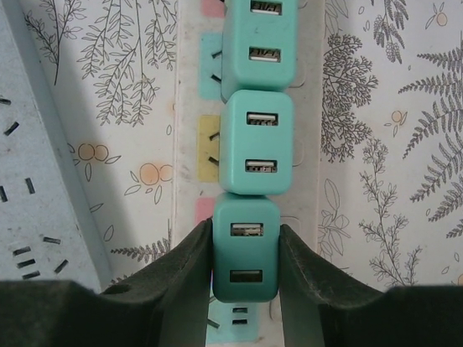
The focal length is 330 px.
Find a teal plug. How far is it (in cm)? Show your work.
Pixel: (246, 226)
Edge pixels: (246, 197), (246, 302)
Size in the image = 302 - 197 = 105 px
True size ≈ 4.0 cm
Distance = focal length * true size / size in the image = 330 * 4.0 / 105 = 12.6 cm
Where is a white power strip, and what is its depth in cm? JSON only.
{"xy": [38, 230], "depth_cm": 15.8}
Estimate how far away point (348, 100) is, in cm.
21.1
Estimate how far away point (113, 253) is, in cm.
19.1
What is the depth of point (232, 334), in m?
0.171
